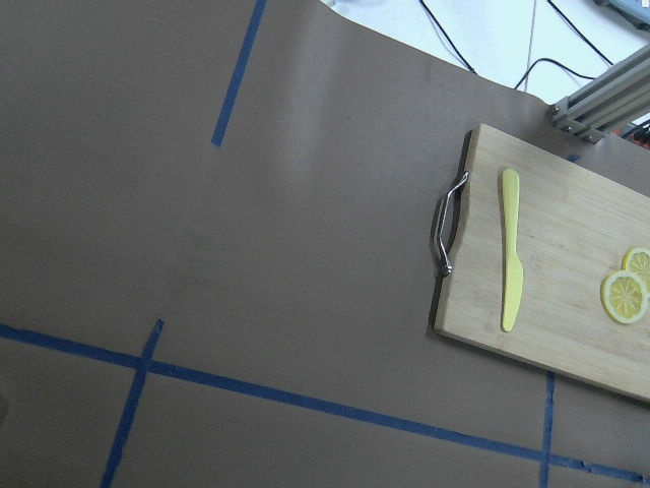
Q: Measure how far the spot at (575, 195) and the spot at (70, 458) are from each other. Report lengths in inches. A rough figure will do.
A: 22
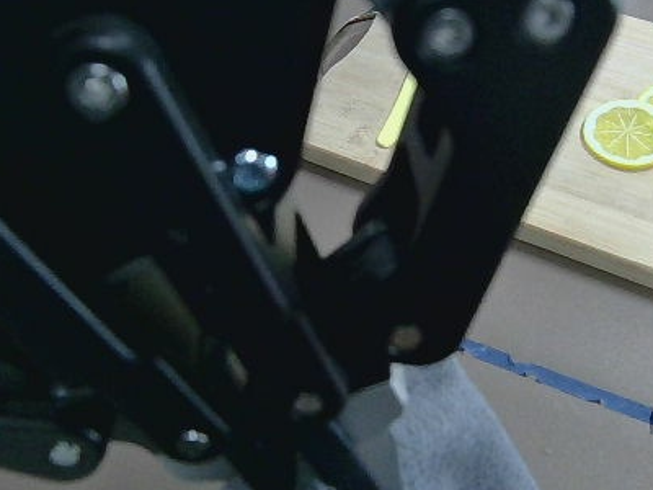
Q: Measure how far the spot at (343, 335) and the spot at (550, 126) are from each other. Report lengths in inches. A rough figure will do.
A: 2
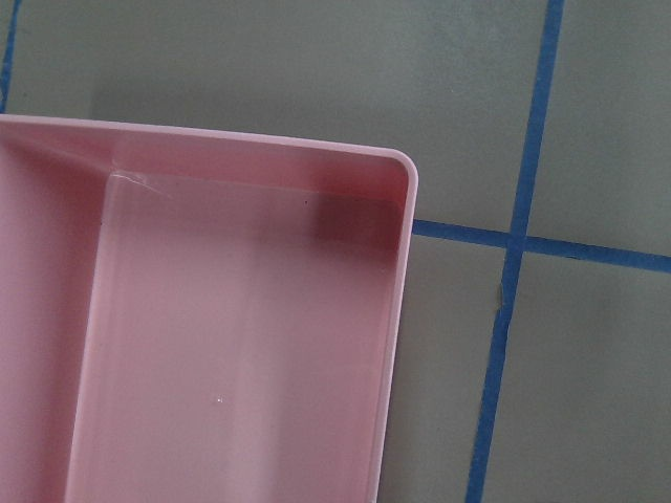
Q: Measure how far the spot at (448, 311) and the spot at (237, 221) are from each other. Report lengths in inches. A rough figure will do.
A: 6
